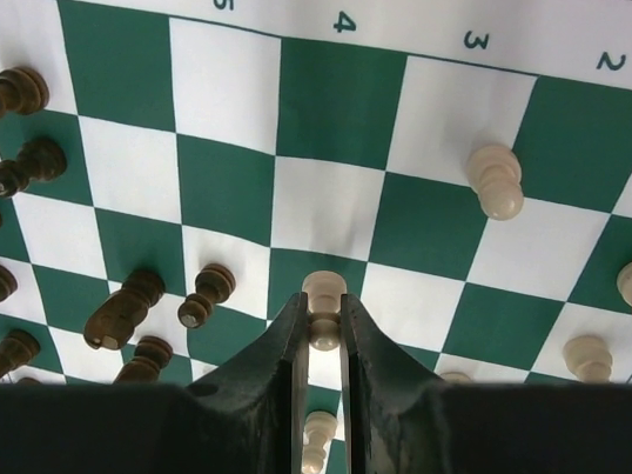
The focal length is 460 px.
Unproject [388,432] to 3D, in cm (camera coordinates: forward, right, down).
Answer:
(4.4, 0.7, 1.9)

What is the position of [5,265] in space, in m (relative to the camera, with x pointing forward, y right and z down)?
(0.213, -0.143, 0.013)

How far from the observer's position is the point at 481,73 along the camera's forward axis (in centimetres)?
13.3

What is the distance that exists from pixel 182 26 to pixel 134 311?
0.348 feet

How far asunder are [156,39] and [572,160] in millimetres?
135

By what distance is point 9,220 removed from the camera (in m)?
0.199

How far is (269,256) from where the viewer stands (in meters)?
0.181

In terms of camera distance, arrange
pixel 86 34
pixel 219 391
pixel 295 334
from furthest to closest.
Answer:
pixel 86 34
pixel 295 334
pixel 219 391

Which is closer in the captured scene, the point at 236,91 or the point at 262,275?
the point at 236,91

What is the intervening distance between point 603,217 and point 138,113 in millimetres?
160

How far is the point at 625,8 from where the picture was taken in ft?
0.387

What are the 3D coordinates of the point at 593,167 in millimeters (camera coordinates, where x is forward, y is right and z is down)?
(140, 86, -21)

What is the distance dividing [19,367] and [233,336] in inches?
4.67

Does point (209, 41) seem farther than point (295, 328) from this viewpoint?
Yes

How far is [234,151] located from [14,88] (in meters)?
0.073

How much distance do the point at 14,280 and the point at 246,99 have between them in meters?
0.151

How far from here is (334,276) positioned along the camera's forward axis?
0.523 feet

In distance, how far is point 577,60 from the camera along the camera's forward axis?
0.126m

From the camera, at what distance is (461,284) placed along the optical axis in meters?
0.171

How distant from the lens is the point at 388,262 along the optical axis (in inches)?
6.78

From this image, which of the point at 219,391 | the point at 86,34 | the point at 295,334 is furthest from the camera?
the point at 86,34

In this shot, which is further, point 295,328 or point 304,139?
point 304,139

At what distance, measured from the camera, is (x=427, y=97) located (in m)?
0.139
